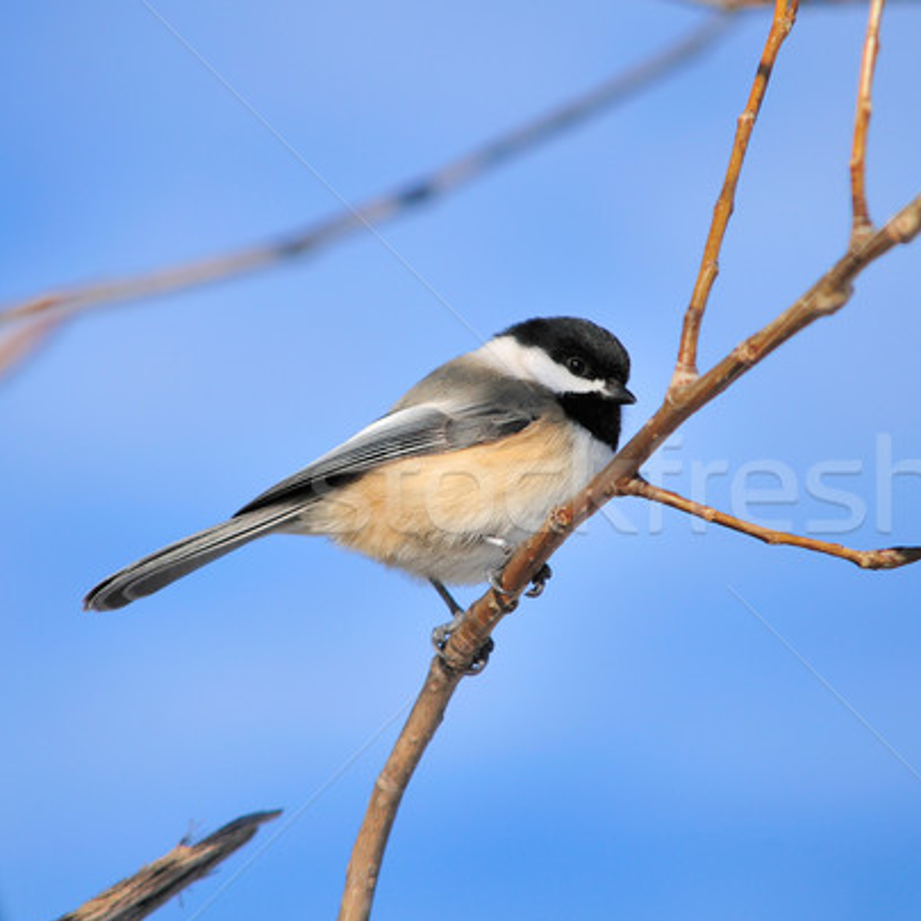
(1) What is the true length of the black-capped chickadee, not its size in pixels? [m]
Solution: 0.138
(2) depth from camera for the black-capped chickadee
[m]
Solution: 0.422
